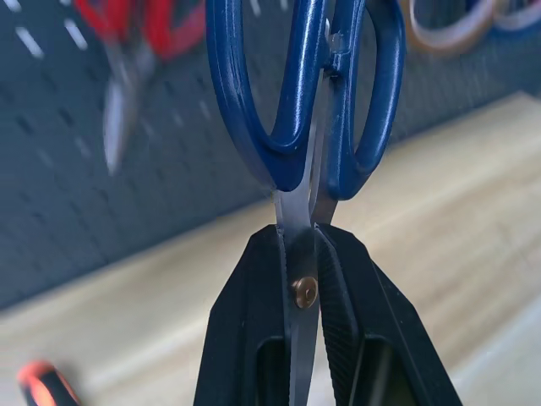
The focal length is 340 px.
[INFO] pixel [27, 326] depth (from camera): 29.4 cm
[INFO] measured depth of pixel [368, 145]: 11.7 cm
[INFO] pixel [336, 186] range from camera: 10.1 cm
